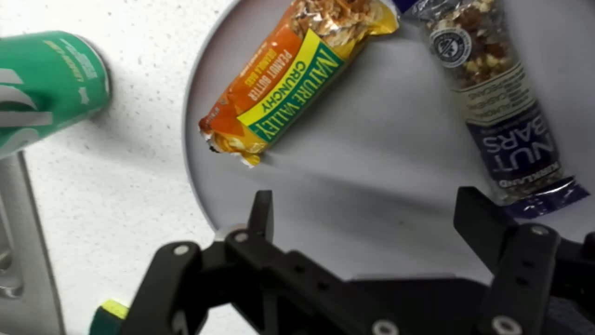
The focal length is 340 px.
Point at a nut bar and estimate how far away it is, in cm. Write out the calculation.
Position in the image: (314, 41)
Edge pixels: (264, 41), (317, 95)
Size in the image = √((317 − 264)² + (95 − 41)²) = 76 px
Real size ≈ 3.9 cm
Distance from the camera = focal length × real size ÷ size in the image = 340 × 3.9 ÷ 76 = 17.4 cm
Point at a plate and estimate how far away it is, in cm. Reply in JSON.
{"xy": [366, 168], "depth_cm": 22.4}
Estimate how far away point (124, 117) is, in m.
0.24
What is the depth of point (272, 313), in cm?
9.6
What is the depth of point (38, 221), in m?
0.32
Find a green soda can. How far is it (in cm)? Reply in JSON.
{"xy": [54, 80], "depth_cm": 18.7}
